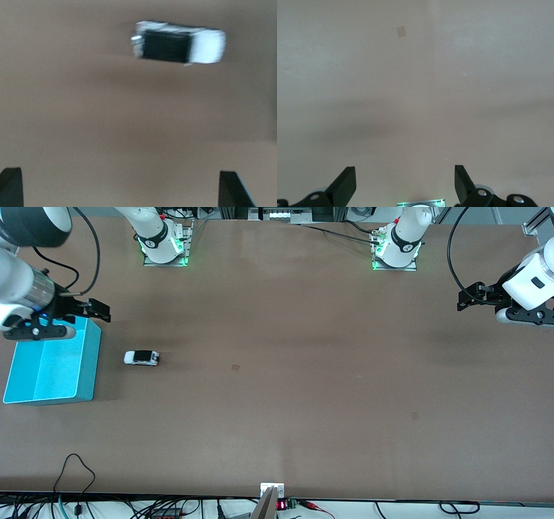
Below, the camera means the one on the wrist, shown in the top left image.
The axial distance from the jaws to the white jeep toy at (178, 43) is 293 mm.
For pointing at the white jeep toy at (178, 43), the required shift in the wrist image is up.
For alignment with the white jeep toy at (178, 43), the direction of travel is right.
